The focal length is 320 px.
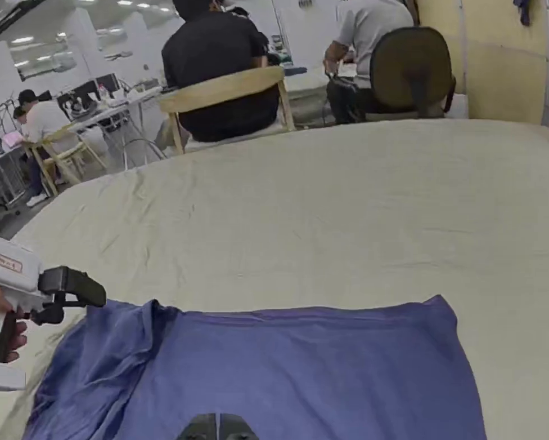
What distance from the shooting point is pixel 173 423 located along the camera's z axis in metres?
0.278

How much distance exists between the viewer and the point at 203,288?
47.1 cm

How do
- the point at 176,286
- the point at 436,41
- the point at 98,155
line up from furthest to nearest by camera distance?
1. the point at 98,155
2. the point at 436,41
3. the point at 176,286

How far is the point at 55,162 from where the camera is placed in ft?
9.447

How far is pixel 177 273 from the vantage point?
51.5 centimetres

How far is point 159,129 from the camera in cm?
205.6

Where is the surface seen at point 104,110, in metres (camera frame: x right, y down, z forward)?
(-0.943, -0.674, 1.616)

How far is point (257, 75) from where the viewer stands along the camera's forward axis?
116.3 centimetres

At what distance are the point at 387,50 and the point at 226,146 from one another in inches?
31.59

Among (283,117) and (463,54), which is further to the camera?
(463,54)

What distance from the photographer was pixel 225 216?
0.652m

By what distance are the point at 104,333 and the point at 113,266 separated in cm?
19.8

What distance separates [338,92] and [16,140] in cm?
343.3

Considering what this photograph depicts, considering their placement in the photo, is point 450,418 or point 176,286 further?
point 176,286

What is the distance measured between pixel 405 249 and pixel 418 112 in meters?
1.163

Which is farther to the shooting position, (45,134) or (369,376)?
(45,134)

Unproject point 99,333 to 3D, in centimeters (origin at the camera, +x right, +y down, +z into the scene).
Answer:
(-26.1, 16.5, 40.7)

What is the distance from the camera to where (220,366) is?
0.337m

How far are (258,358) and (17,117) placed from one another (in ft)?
13.811

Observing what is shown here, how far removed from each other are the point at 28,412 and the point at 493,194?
896mm

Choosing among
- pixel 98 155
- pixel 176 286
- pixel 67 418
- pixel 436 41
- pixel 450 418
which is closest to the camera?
pixel 450 418

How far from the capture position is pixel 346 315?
14.81 inches

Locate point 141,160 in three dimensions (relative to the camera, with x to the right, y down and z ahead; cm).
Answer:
(-87.3, -42.2, 200.8)
